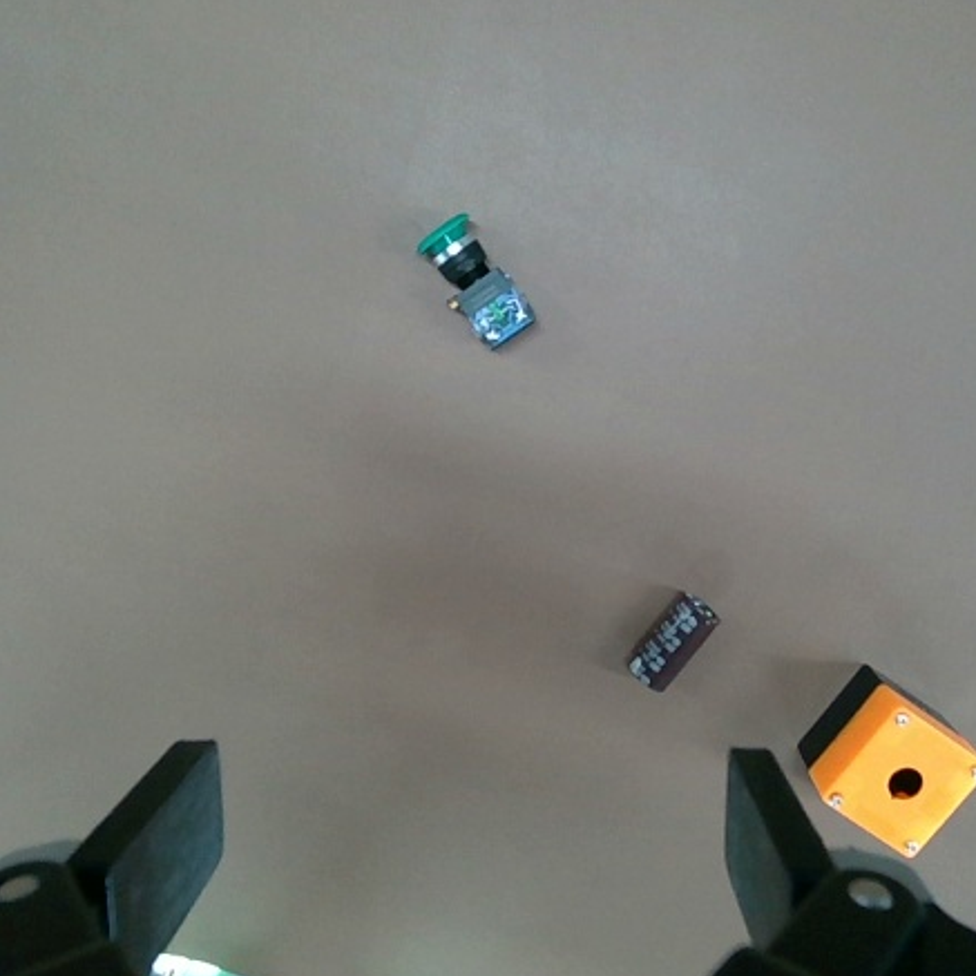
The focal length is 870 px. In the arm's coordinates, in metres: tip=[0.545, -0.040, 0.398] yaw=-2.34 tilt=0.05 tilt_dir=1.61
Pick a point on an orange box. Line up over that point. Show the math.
Orange box: pixel (887, 762)
Spot straight below the gripper: (538, 453)
Gap right in the picture ≈ 0.215 m
Gap up in the picture ≈ -0.186 m
Picture right, in the arm's axes = (cos(yaw), sin(yaw)) = (cos(-2.34), sin(-2.34)) = (-0.696, -0.718)
Picture up, in the arm's axes = (-sin(yaw), cos(yaw)) = (0.718, -0.696)
Move = gap right · picture right + gap up · picture up = 0.215 · (-0.696, -0.718) + (-0.186) · (0.718, -0.696) = (-0.283, -0.025) m
Target = tip + move = (0.545, -0.040) + (-0.283, -0.025) = (0.262, -0.065) m
Distance to move = √((-0.283)² + (-0.025)²) = 0.284 m
Already lined up (within 0.02 m)? 0.284 ≥ 0.02, so no
